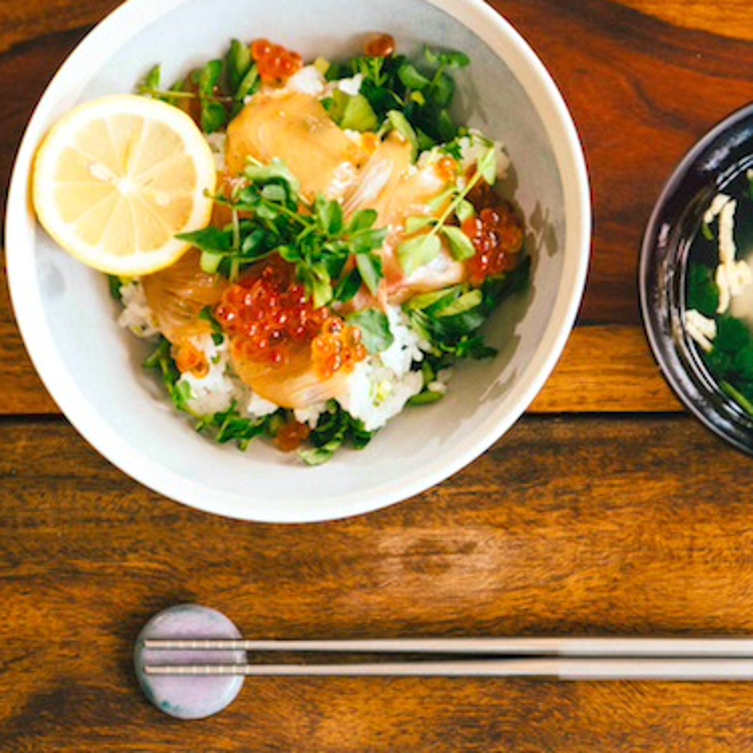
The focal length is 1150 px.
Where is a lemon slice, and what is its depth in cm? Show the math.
Position in the image: (123, 183)
Endpoints: (35, 199), (213, 167)
Apparent size = sqrt((213 - 35)**2 + (199 - 167)**2) = 181 px
Real size ~ 4.9 cm
Distance from the camera = focal length * real size / apparent size = 1150 * 4.9 / 181 = 31.1 cm
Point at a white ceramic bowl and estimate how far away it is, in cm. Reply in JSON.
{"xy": [308, 27], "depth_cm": 33.7}
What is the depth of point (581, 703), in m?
0.387
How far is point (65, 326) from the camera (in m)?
0.326
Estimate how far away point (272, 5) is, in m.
0.331
